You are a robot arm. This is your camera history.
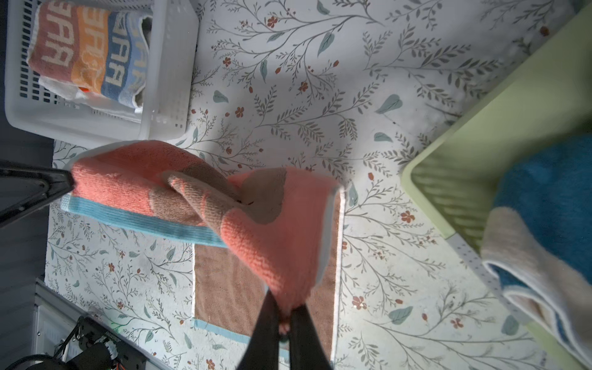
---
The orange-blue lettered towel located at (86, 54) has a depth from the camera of 33.8 cm.
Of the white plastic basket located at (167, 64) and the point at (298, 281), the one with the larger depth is the white plastic basket located at (167, 64).
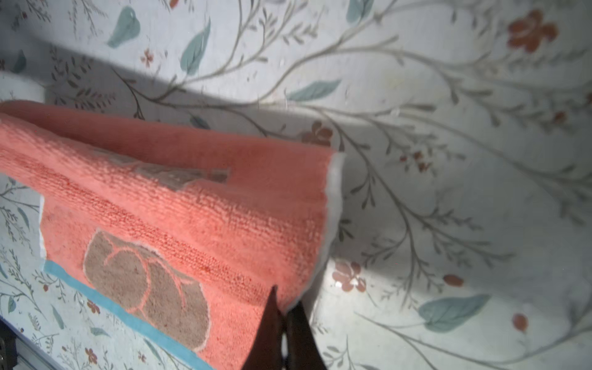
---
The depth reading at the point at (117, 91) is 15.2 cm.
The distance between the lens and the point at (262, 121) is 12.0 cm.
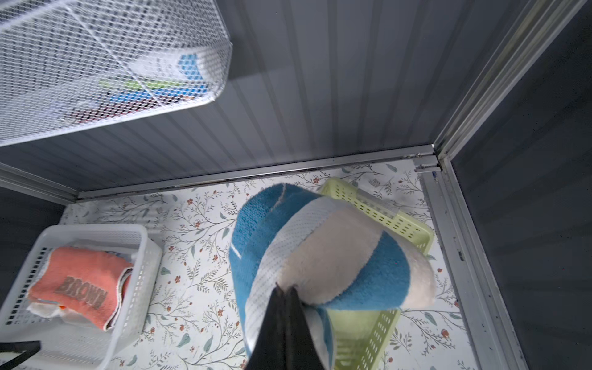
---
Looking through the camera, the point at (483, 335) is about 36.5 cm away.
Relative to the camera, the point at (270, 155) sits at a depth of 56.2 cm.
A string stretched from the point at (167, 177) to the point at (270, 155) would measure 35.8 cm.
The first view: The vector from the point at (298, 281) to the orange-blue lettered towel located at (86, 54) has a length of 47.7 cm.
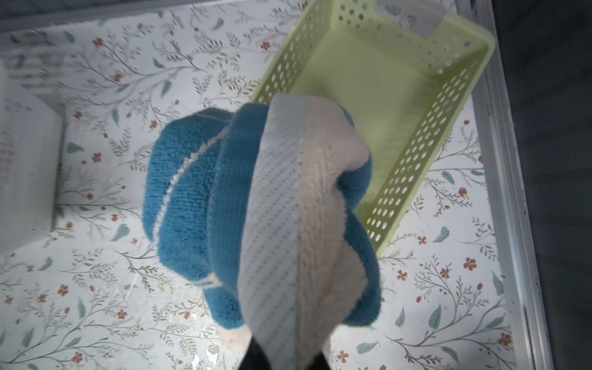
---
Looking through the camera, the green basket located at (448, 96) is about 26.3 cm away.
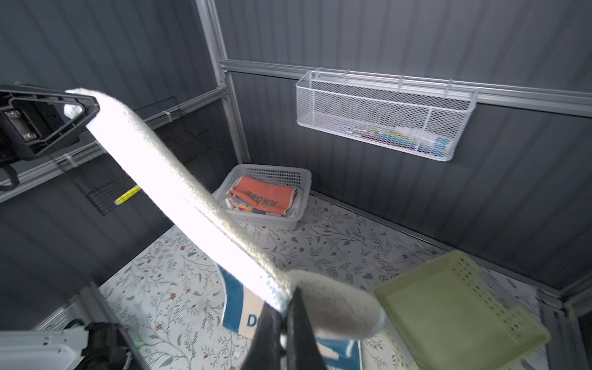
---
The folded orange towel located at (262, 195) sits 82.8 cm from the camera.
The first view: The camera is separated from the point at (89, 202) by 17.0 cm.
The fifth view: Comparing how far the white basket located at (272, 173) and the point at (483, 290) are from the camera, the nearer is the point at (483, 290).
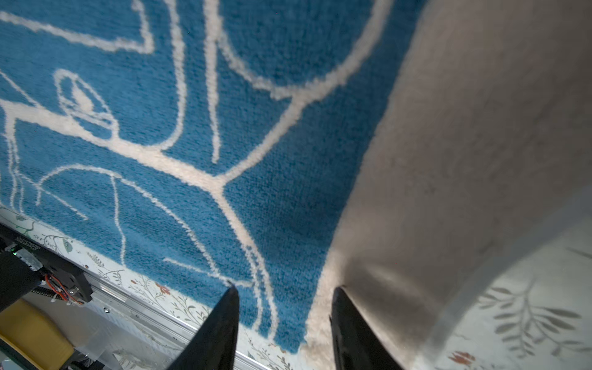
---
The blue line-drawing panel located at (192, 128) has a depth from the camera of 8.1 cm.
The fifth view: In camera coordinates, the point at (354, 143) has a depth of 69.4 cm.
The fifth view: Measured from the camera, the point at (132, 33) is 60.2 cm away.
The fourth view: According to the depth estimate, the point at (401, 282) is 29.2 cm from the camera.
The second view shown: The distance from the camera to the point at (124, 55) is 14.5 cm.
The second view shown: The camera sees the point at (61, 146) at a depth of 11.6 cm.
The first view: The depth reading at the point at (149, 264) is 41.1 cm.
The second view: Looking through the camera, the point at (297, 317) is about 7.3 cm away.
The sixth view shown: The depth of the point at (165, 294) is 22.2 cm.
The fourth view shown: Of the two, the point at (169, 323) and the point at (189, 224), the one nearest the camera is the point at (189, 224).
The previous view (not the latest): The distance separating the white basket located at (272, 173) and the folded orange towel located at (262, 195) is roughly 12.3 cm.
